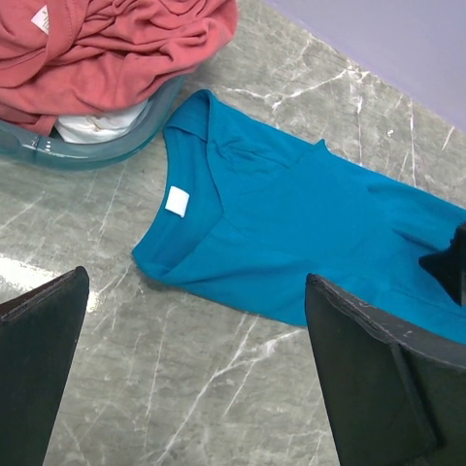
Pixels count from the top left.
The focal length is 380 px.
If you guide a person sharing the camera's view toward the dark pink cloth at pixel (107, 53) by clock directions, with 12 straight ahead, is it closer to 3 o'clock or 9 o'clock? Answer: 9 o'clock.
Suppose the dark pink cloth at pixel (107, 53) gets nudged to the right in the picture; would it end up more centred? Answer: Yes.
